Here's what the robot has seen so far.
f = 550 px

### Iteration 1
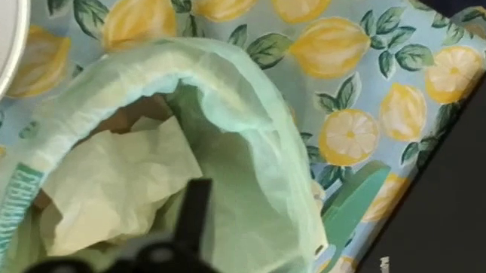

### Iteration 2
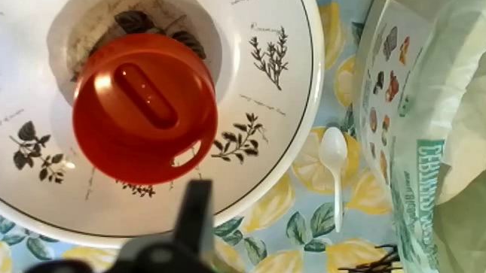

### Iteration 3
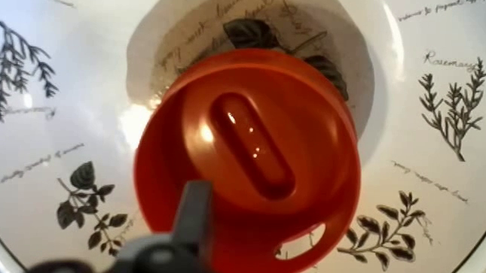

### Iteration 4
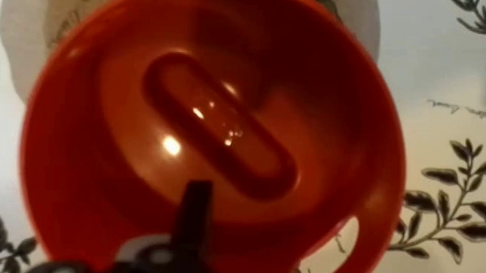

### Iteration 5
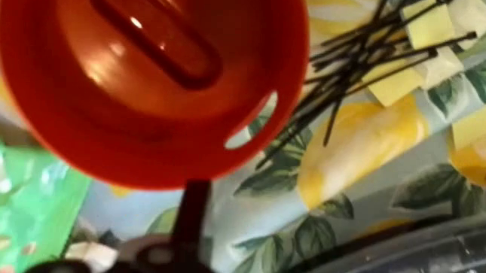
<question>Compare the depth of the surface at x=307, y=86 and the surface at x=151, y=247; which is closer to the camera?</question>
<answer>the surface at x=151, y=247</answer>
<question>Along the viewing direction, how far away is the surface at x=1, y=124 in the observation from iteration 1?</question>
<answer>55.6 centimetres</answer>
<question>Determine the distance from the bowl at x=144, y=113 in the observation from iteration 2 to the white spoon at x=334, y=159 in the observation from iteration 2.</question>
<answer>20.7 centimetres</answer>
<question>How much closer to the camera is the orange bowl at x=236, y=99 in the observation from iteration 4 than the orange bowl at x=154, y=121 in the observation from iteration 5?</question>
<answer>4.9 centimetres</answer>
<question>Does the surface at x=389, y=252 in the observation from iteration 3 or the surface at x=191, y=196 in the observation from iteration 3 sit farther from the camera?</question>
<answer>the surface at x=389, y=252 in the observation from iteration 3</answer>
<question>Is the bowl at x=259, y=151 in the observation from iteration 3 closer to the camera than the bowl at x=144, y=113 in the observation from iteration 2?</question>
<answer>yes</answer>
